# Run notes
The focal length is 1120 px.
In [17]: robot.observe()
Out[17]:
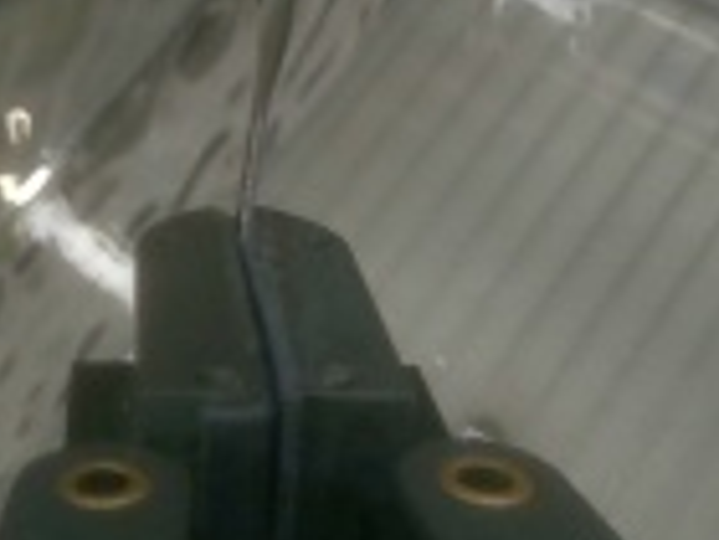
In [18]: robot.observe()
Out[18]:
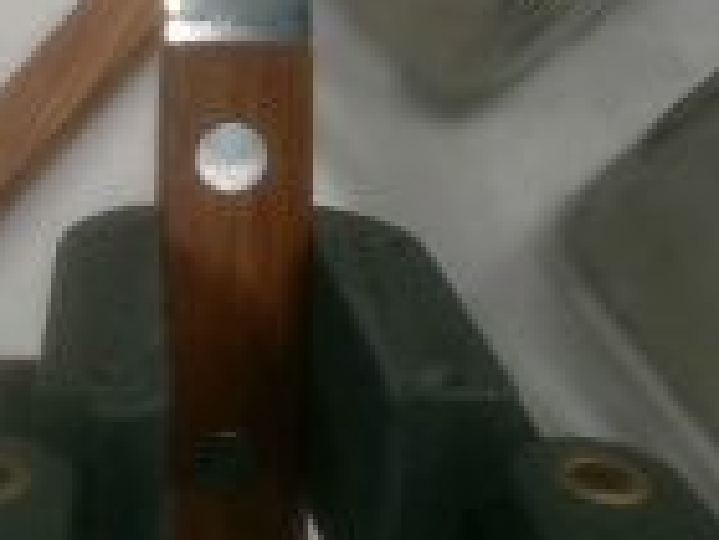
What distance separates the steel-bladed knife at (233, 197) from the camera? ~9 centimeters
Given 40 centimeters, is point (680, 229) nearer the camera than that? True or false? true
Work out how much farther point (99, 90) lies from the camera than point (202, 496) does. ~11 centimeters
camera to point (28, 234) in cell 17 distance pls ~25 centimeters
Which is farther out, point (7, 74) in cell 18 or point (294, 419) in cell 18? point (7, 74) in cell 18
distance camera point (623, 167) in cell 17 ~27 centimeters
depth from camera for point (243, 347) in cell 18 ~9 centimeters
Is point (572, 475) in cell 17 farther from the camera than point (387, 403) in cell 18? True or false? true
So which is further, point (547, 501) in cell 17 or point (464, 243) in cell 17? point (464, 243) in cell 17
